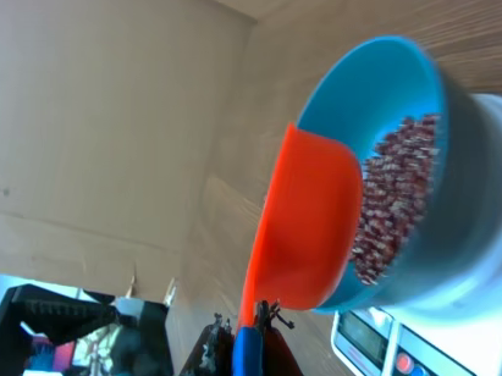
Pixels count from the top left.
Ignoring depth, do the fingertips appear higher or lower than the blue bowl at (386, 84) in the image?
lower
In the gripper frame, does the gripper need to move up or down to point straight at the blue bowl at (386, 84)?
up
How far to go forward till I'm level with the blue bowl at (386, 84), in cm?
~20.8cm
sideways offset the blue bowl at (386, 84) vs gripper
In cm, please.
8.9cm to the right
